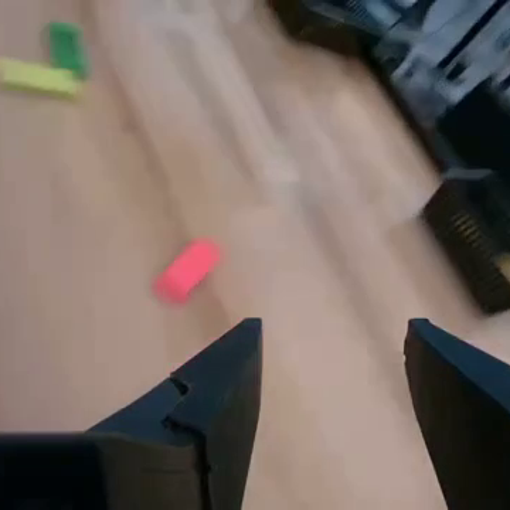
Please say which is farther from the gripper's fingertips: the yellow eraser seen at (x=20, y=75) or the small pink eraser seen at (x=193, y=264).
The yellow eraser
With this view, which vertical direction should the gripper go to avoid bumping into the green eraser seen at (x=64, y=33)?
Down
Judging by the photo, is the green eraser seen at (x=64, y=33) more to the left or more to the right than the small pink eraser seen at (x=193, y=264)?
Left
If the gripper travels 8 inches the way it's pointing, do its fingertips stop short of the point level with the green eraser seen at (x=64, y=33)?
Yes
